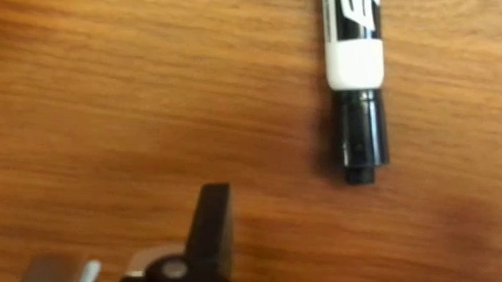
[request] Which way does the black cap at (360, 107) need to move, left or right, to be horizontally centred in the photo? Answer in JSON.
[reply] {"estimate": "left"}
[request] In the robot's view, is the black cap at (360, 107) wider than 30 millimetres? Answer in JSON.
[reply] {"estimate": false}
